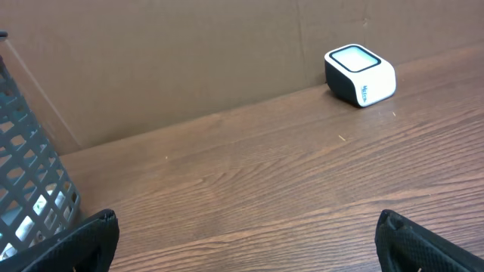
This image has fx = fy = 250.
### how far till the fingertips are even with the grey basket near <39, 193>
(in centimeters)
The gripper's remaining advance to be level with the grey basket near <39, 193> is 16.1 centimetres.

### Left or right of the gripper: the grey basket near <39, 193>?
In this image, the grey basket near <39, 193> sits on the gripper's left.

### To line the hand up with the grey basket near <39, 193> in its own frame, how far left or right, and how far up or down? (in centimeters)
The sideways and vertical offset from the gripper's axis to the grey basket near <39, 193> is 24.5 centimetres left and 11.8 centimetres down.

